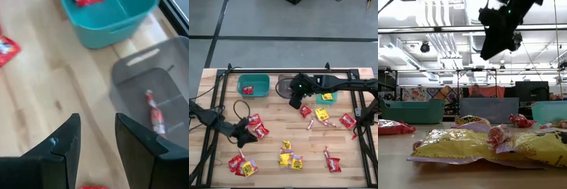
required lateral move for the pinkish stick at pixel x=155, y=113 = Right
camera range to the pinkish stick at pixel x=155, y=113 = 28.4 cm
